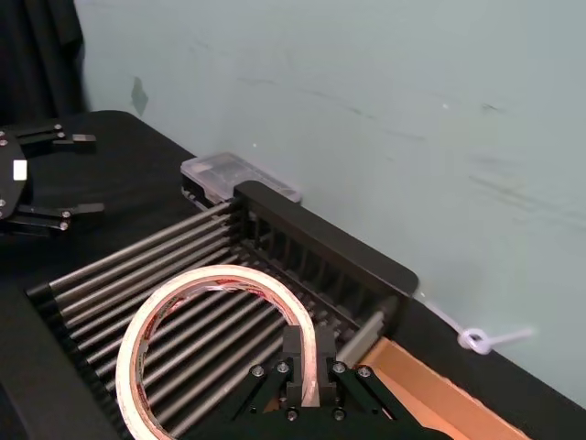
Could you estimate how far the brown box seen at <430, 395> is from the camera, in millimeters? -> 301mm
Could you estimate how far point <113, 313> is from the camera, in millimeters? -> 334mm
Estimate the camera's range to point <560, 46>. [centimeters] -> 24.7cm
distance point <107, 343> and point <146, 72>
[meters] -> 0.546m
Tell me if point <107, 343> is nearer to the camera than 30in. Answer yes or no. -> yes
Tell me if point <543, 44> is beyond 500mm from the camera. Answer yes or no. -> no
